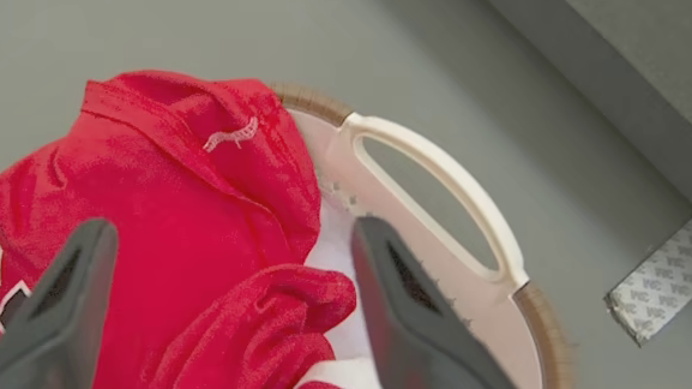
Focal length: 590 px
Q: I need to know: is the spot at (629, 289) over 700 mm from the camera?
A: no
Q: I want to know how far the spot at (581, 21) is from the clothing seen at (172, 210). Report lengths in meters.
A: 0.325
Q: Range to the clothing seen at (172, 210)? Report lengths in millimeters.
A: 293
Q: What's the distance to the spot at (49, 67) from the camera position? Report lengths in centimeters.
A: 45.5
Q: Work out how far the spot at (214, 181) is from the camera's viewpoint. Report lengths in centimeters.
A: 30.4
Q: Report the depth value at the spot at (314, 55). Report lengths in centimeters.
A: 51.9
